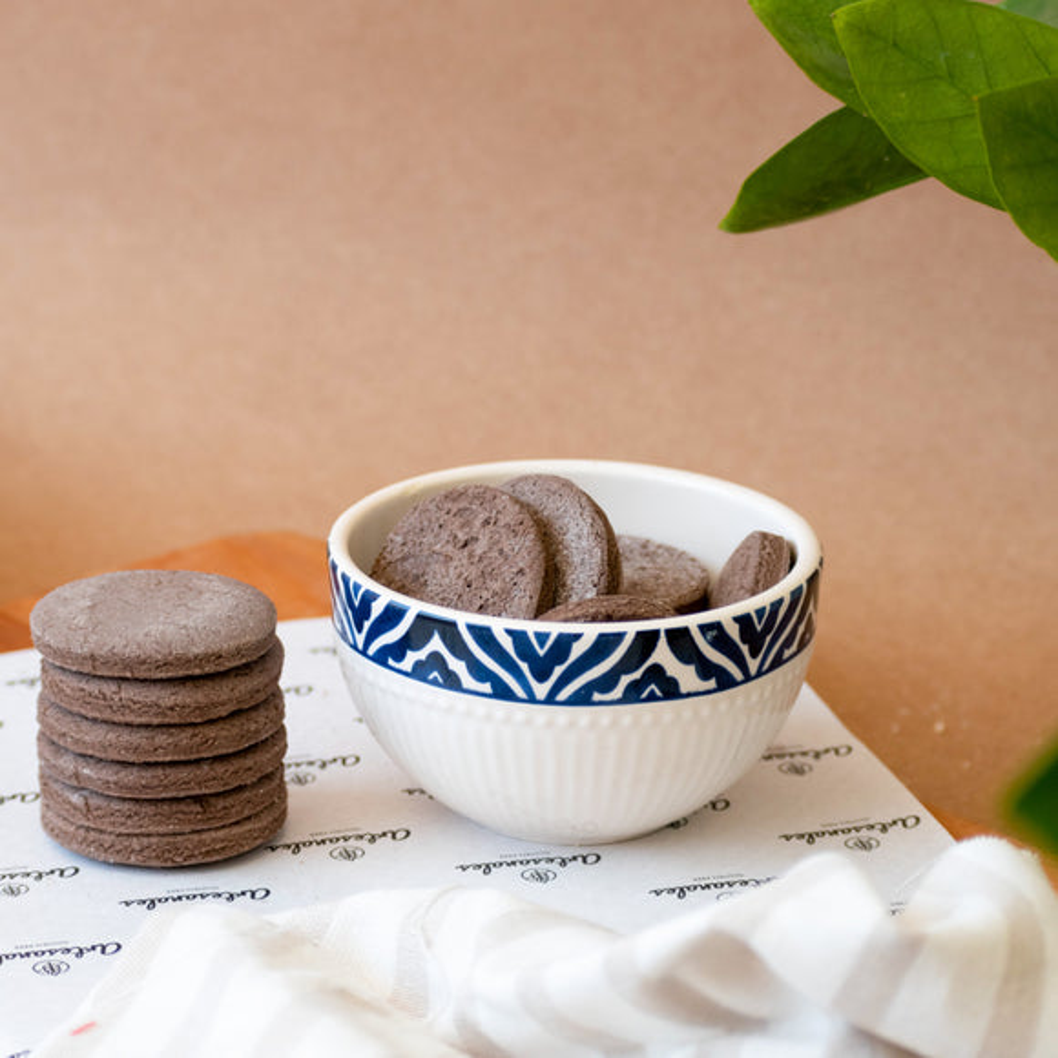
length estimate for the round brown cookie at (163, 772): 59 mm
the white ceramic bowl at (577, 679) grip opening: 116 mm
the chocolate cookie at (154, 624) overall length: 61 mm
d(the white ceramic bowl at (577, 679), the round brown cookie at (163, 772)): 107 mm
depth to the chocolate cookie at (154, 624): 540 mm
